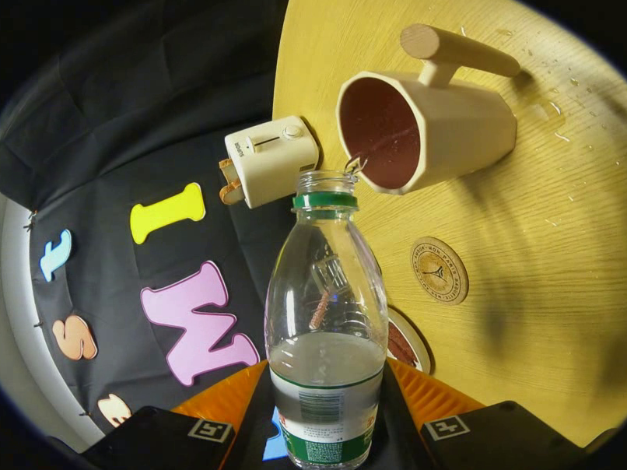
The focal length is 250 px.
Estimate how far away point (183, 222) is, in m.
0.695
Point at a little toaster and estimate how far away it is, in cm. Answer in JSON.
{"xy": [267, 158], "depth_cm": 39.1}
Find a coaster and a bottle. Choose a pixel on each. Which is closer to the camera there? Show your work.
Coaster: at (440, 269), depth ≈ 29.2 cm
Bottle: at (326, 318), depth ≈ 10.4 cm
Depths: 10.4 < 29.2
Closer: bottle
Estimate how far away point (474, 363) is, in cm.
29.2
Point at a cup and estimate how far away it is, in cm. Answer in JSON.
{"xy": [425, 130], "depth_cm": 9.1}
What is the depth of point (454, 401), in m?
0.084
